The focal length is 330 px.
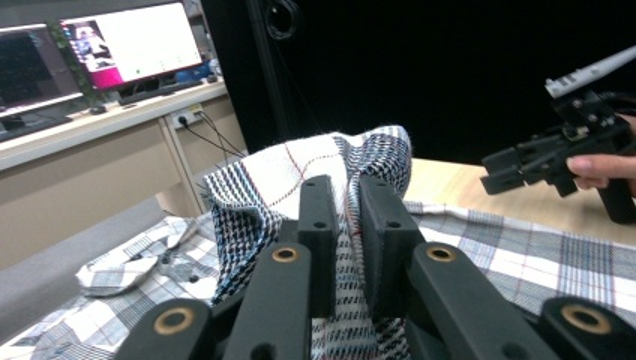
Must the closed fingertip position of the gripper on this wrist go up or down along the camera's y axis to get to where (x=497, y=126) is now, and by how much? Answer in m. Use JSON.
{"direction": "up", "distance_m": 0.187}

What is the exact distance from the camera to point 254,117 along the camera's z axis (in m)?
1.651

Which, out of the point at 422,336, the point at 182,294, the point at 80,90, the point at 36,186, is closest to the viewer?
the point at 422,336

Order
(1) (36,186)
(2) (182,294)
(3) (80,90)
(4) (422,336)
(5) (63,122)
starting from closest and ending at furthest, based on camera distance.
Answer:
(4) (422,336)
(2) (182,294)
(1) (36,186)
(5) (63,122)
(3) (80,90)

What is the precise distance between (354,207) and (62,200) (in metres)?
1.624

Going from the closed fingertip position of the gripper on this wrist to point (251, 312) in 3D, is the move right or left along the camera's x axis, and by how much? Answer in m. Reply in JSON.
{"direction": "left", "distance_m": 0.020}

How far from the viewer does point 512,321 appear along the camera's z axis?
0.051 m

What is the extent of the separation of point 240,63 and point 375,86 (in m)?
0.651

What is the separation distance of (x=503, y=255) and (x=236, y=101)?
4.840 ft

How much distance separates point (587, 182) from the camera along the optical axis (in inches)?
13.11

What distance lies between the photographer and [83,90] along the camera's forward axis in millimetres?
1664

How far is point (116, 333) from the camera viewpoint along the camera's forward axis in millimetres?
346

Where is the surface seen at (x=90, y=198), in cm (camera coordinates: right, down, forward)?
(-98.3, 7.9, 140.0)

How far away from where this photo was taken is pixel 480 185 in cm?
47.2

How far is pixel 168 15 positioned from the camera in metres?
1.781

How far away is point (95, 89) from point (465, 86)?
1.776m

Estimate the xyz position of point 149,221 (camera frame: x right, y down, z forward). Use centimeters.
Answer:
(-110.2, 26.7, 212.2)

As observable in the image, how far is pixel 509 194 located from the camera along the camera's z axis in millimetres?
437

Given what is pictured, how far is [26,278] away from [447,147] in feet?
7.413

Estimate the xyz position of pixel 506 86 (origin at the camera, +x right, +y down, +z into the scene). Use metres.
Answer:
(0.588, -0.294, 1.006)

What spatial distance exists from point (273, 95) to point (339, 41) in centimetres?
41.5

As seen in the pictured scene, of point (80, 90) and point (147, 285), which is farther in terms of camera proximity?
point (80, 90)

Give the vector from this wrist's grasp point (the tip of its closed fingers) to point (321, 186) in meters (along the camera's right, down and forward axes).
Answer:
(-0.008, -0.006, -0.017)

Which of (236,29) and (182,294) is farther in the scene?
(236,29)

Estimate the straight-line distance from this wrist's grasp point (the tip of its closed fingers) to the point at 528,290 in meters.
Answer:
0.277

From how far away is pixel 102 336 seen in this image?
0.345 meters

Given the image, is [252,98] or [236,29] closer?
[236,29]
